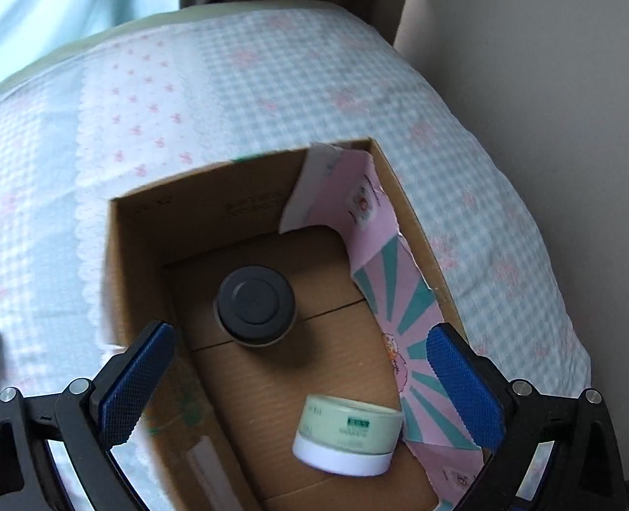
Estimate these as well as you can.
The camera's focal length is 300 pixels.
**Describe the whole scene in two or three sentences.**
An open cardboard box sits on patterned bedding in pale blue, white and pink. Inside it are a round black-topped item and a pale green and white jar, and a pink and green striped piece hangs along one side. Two black gripper fingers with blue pads reach in from the lower edges of the view.

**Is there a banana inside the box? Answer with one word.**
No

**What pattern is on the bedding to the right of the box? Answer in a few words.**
Blue and white gingham checks

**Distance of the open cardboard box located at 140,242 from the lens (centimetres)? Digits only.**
17.2

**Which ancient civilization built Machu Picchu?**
Machu Picchu was built by the Inca.

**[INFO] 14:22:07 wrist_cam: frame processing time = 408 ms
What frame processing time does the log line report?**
The log line reports a frame processing time of 408 ms.

